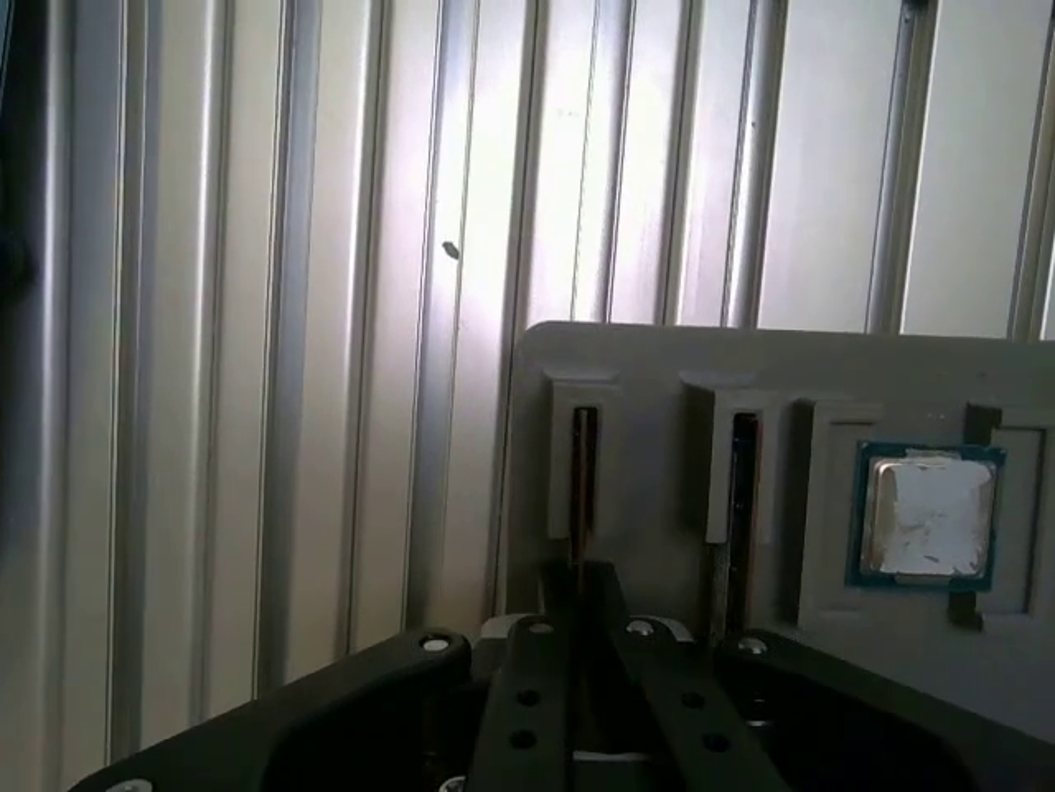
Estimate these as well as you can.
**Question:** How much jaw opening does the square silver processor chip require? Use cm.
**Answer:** 3.2 cm.

